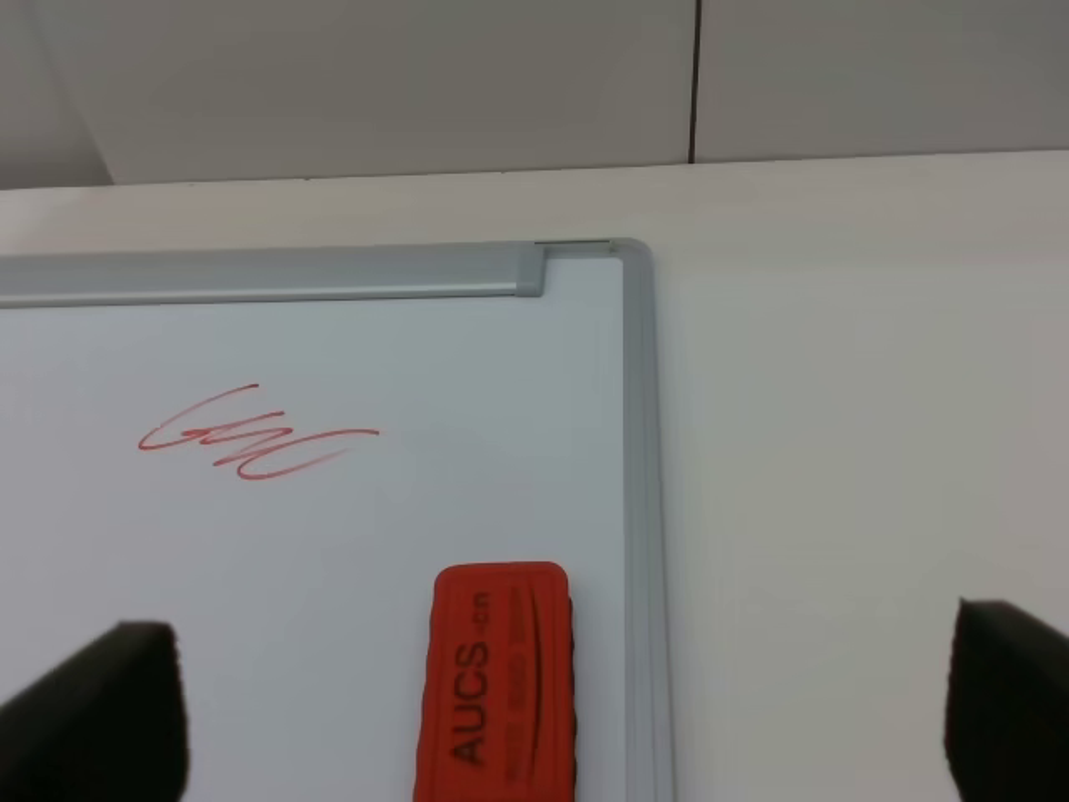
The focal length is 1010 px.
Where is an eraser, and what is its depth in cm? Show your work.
Pixel: (491, 685)
Edge pixels: (426, 681), (573, 681)
Span in pixels = 573 - 426 = 147 px
Physical span ≈ 5.5 cm
Depth = focal length × physical span / span in pixels = 1010 × 5.5 / 147 = 37.8 cm
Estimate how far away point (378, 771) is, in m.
0.38
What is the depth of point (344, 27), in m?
0.60
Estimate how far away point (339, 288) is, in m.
0.58
